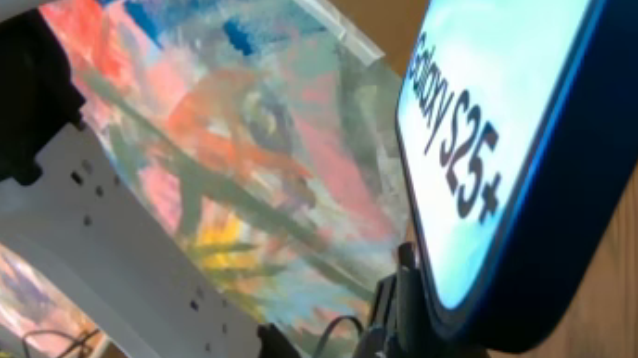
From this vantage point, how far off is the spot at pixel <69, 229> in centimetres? 32.0 centimetres.
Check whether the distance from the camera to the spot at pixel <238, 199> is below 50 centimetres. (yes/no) No.
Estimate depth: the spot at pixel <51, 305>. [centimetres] 150.0 centimetres.
